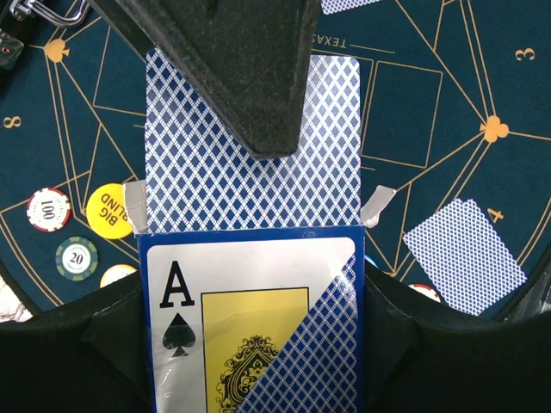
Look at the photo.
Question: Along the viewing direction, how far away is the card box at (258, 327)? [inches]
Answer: About 3.8 in

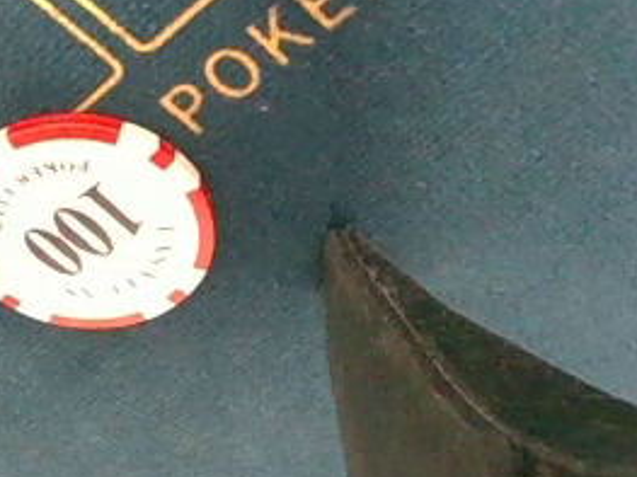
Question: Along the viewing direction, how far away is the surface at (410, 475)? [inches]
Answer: About 3.7 in

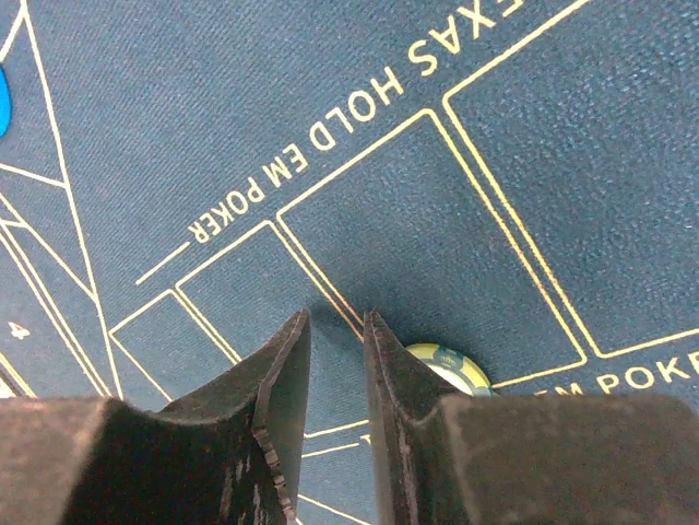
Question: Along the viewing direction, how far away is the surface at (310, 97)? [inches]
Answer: About 4.7 in

